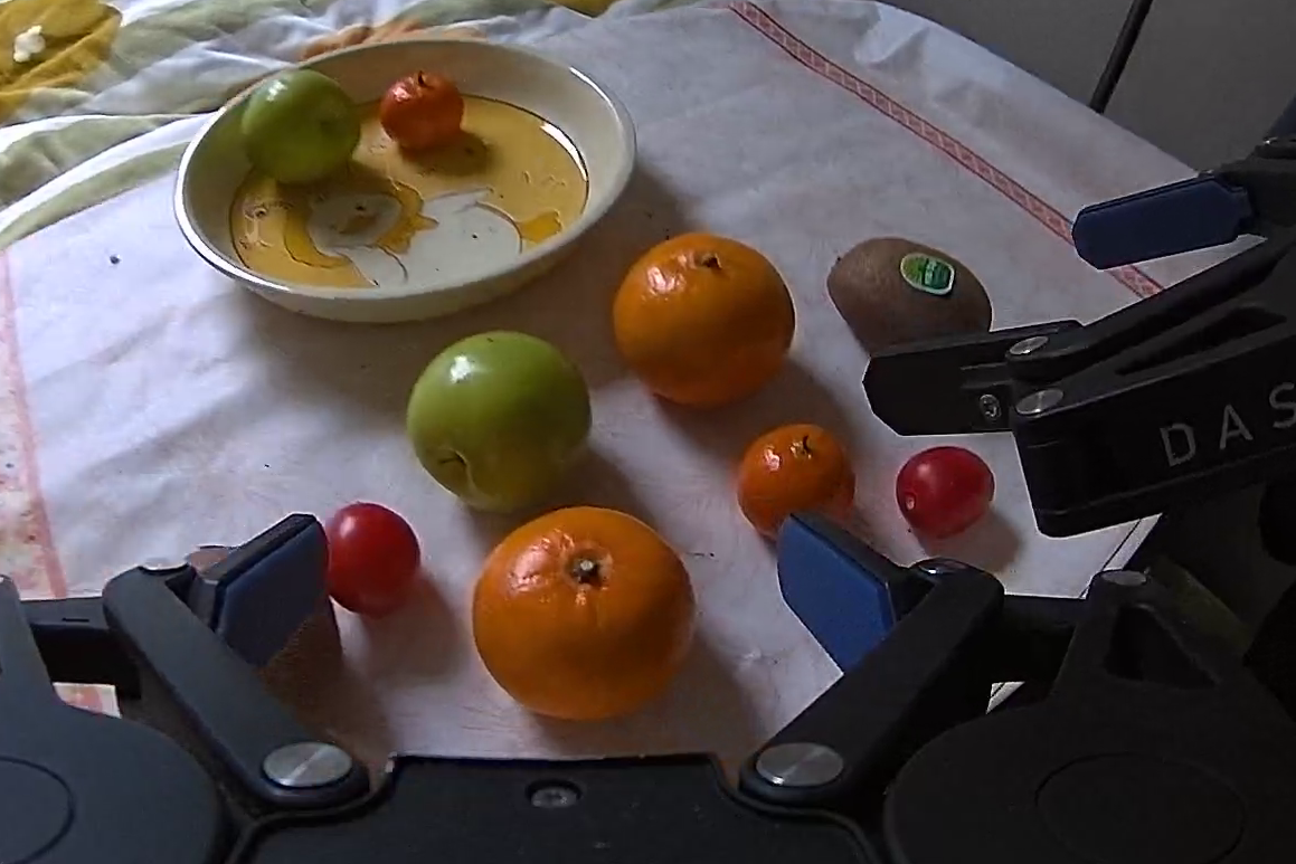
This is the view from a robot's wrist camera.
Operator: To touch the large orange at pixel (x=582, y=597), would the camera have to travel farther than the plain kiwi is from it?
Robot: no
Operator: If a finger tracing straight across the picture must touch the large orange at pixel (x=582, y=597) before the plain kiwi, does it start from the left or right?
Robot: left
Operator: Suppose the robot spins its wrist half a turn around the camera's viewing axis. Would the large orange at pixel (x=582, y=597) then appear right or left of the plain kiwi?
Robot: right
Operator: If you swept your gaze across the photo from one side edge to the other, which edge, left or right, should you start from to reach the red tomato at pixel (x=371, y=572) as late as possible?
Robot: right
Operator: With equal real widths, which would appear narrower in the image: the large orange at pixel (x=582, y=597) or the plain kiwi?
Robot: the plain kiwi
